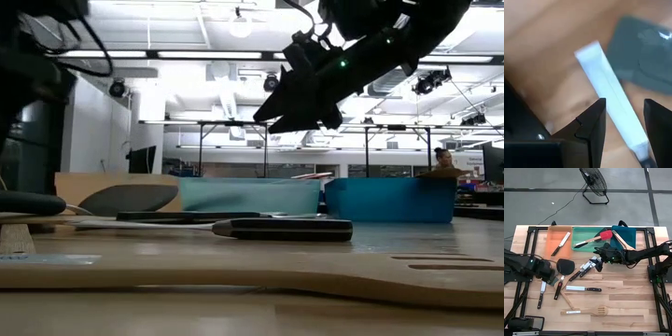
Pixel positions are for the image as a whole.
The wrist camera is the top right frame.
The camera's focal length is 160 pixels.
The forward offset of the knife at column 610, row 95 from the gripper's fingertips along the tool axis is 0.08 metres.
